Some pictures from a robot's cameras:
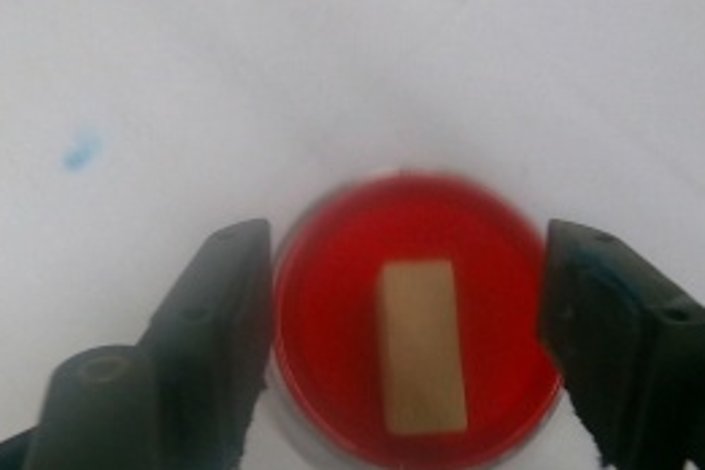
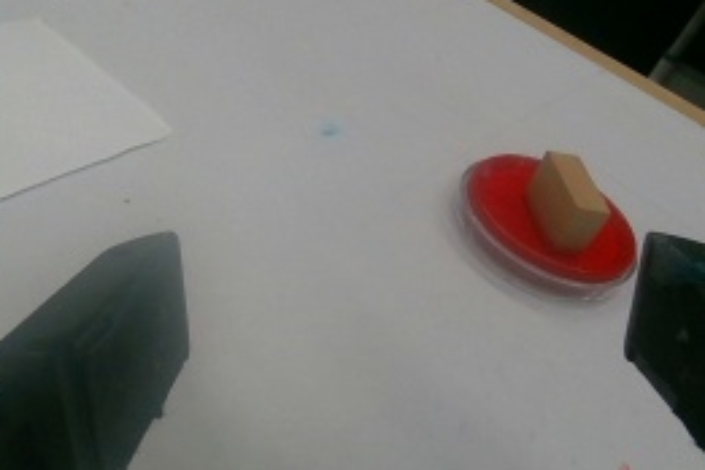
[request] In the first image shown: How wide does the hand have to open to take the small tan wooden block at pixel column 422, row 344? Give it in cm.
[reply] 1.7 centimetres
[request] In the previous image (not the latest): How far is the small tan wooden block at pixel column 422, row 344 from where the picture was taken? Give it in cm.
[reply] 12.2 centimetres
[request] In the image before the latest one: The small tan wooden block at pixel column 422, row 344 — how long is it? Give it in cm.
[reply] 3.5 centimetres
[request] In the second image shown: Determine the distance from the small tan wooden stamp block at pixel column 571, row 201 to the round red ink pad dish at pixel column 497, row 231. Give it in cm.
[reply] 2.9 centimetres
